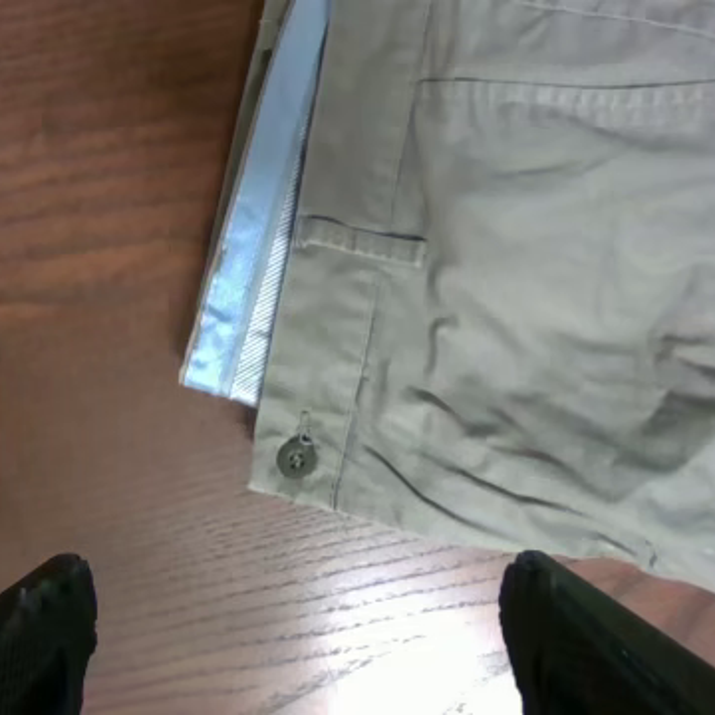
lateral gap to the cloth at pixel (598, 368)	Right by 126 mm.
